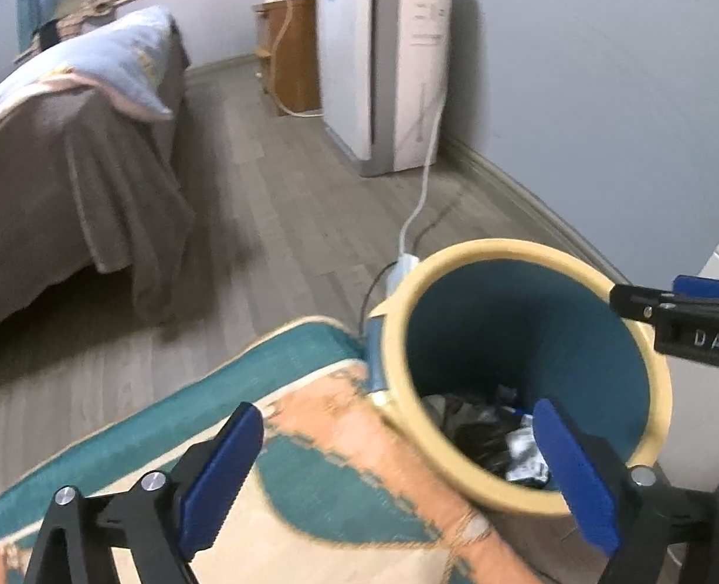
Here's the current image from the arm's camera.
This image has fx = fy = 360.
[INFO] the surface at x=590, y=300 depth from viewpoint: 12.3 inches
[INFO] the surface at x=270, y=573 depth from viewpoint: 7.1 inches
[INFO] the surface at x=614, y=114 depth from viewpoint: 18.0 inches
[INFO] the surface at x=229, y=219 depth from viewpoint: 33.4 inches
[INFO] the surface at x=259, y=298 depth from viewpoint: 26.2 inches
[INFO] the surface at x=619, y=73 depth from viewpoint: 16.0 inches
